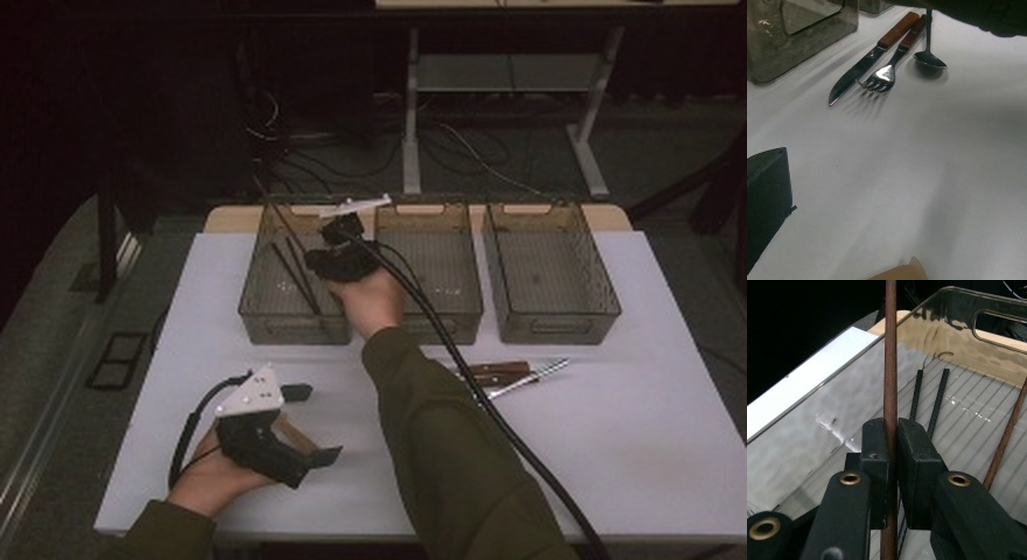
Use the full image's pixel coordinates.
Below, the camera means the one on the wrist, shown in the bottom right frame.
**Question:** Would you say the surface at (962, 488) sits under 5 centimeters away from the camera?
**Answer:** nope

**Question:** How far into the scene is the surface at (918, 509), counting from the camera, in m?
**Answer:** The surface at (918, 509) sits about 0.076 meters away.

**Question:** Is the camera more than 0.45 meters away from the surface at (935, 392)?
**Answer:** nope

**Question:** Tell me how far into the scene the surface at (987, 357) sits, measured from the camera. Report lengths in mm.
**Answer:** Depth: 270 millimeters.

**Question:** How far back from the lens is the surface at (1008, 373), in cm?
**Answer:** That's 26.1 centimeters.

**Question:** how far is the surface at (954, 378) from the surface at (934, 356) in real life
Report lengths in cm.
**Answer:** About 4.1 centimeters apart.

